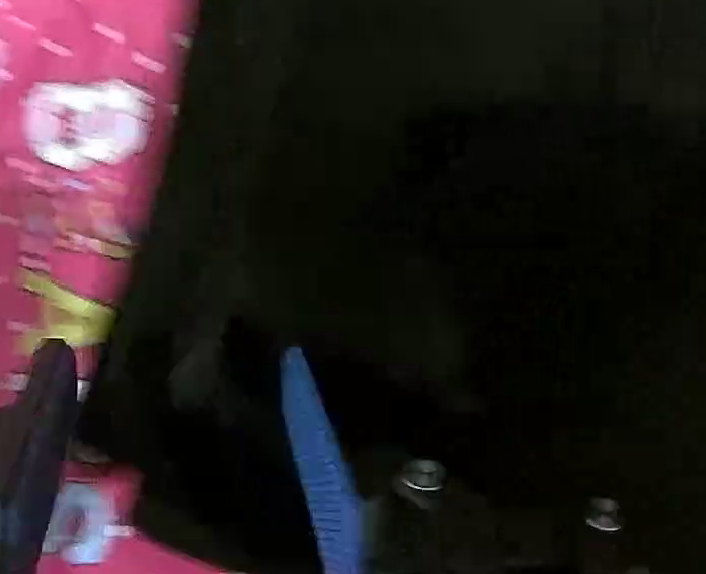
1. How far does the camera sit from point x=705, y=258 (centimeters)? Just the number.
11.8
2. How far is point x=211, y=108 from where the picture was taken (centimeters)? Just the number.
15.1
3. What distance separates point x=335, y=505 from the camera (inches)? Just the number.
3.4
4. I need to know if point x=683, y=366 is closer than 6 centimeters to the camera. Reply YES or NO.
NO
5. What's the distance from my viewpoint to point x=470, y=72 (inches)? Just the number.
5.2
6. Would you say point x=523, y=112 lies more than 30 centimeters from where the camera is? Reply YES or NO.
NO
